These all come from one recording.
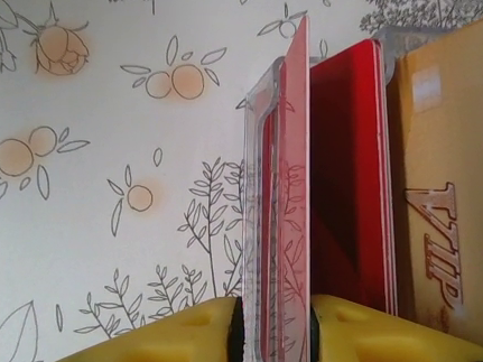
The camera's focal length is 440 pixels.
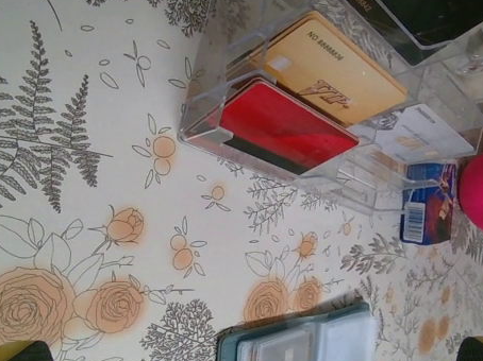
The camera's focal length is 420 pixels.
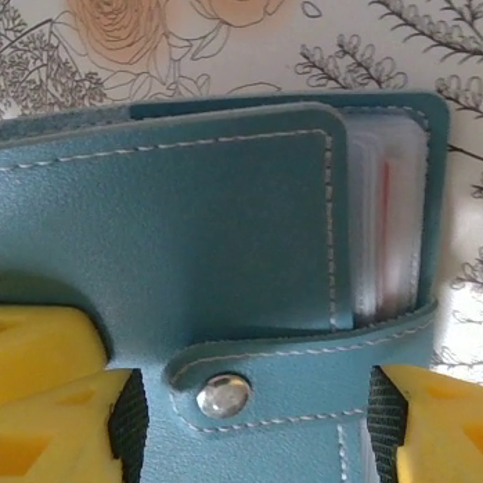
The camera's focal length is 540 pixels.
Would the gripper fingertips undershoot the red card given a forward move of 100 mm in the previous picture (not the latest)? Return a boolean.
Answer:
True
